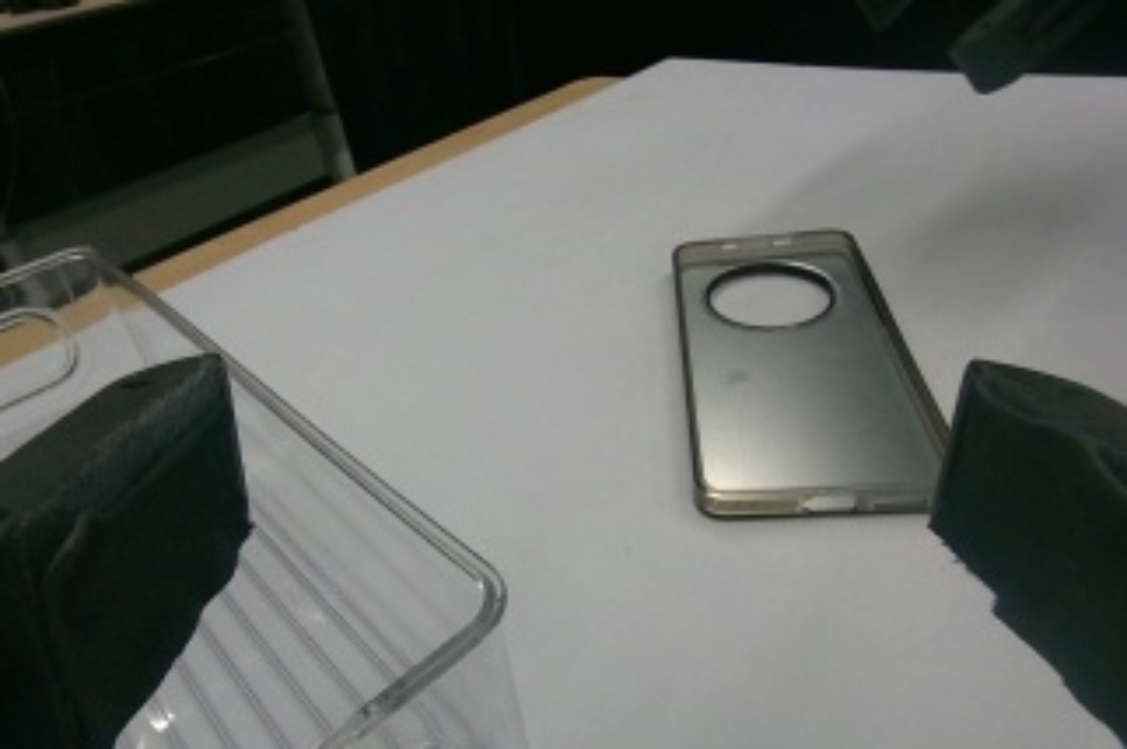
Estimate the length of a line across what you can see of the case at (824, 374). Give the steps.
True span ≈ 8.1 cm
Endpoints: (686, 387), (913, 367)
Span in the image = √((913 - 686)² + (387 - 367)²) = 228 px
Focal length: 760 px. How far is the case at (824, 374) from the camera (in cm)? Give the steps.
Depth = focal length × true span / span in the image = 760 × 8.1 / 228 = 27.0 cm
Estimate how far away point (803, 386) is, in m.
0.277
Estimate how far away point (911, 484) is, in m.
0.230
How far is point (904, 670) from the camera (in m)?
0.182
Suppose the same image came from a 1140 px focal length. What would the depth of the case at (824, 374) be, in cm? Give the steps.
Depth = focal length × true span / span in the image = 1140 × 8.1 / 228 = 40.5 cm
